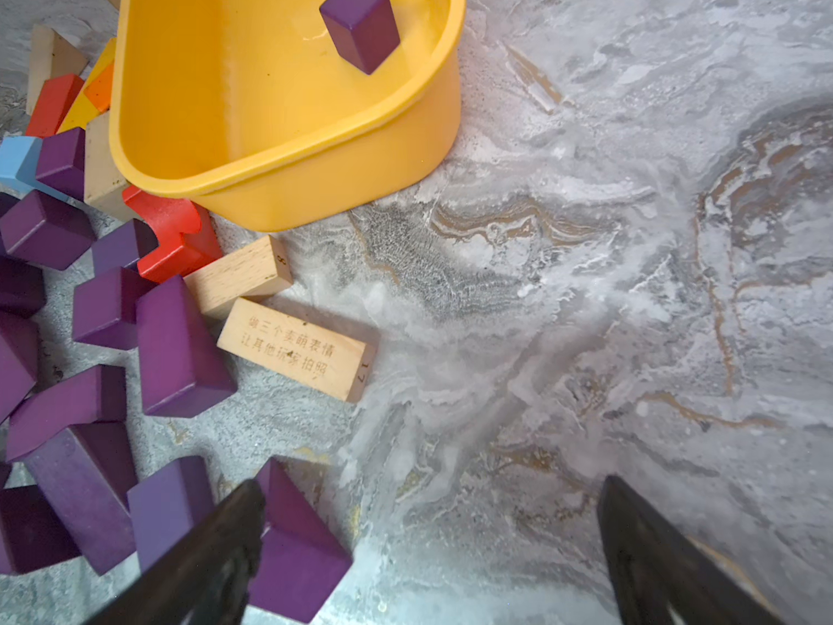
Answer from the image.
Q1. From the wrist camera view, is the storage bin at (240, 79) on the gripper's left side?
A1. yep

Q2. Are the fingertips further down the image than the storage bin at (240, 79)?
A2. yep

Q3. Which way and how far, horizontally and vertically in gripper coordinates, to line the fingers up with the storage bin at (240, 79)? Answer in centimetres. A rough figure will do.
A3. left: 13 cm and up: 9 cm

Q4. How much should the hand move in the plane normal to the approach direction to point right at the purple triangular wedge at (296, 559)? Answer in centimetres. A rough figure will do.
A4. left: 5 cm and down: 6 cm

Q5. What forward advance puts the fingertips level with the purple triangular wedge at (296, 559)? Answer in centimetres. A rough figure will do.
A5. approx. 2 cm

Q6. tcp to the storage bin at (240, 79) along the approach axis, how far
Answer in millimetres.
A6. approx. 216 mm

